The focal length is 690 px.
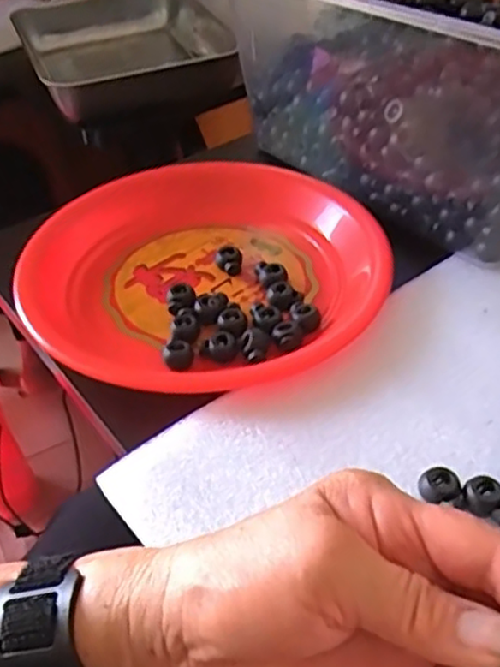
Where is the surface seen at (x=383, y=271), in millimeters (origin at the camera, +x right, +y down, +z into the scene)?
(80, -37, 414)

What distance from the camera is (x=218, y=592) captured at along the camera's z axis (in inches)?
8.83

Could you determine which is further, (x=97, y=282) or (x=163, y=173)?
(x=163, y=173)

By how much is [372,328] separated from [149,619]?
0.213 m

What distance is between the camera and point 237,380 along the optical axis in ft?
1.191

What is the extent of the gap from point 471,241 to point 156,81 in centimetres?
33.9

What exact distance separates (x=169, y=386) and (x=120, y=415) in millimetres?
35

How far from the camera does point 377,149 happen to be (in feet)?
1.525

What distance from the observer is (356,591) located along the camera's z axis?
0.698ft

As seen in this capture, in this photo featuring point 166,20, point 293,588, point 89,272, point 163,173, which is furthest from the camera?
point 166,20

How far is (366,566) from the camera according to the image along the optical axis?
8.48 inches

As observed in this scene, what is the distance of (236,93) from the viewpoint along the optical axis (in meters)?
0.680

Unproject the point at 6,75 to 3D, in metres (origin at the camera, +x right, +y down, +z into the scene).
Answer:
(-0.419, -0.443, 1.170)

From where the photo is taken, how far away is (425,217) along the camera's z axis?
45.8cm

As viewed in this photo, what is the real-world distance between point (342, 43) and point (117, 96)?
21.6cm

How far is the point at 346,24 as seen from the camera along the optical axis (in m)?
0.523

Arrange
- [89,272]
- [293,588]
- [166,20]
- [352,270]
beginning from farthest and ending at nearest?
[166,20], [89,272], [352,270], [293,588]

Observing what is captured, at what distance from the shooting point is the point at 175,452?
33.7 cm

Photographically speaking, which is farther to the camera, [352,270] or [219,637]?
[352,270]

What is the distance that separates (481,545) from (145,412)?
0.192 m

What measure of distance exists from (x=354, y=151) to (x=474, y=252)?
111mm

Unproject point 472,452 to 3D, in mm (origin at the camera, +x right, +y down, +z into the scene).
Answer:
(107, 57, 335)
